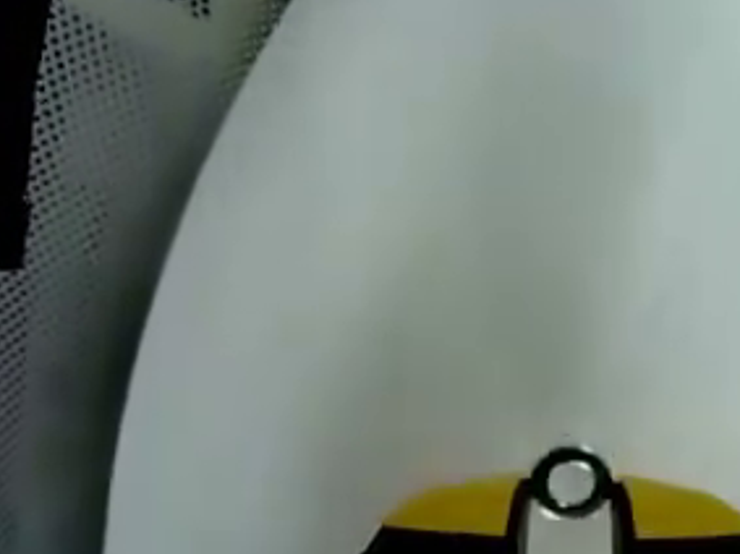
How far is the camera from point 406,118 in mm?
153

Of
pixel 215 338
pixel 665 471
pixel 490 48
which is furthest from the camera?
pixel 215 338

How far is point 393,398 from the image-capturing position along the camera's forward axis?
0.15 metres

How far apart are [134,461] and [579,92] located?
18.7cm

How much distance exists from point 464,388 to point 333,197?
0.06 metres

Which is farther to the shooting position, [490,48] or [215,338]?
[215,338]

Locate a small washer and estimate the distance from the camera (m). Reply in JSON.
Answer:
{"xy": [568, 482], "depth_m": 0.125}

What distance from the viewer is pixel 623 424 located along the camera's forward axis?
0.419 ft

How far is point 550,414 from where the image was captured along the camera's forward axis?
0.13 metres

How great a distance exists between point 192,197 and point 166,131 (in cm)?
3.1

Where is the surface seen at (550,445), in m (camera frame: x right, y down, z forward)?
(0.044, 0.044, 0.133)

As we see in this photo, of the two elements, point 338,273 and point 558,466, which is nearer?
point 558,466

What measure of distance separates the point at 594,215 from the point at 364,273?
0.209 feet

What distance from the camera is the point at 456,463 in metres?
0.14

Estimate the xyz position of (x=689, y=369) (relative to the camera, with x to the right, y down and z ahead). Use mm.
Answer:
(79, 25, 123)

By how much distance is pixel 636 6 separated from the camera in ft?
0.44

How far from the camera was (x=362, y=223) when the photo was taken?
154 mm

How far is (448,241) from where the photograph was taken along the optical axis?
14.6 cm
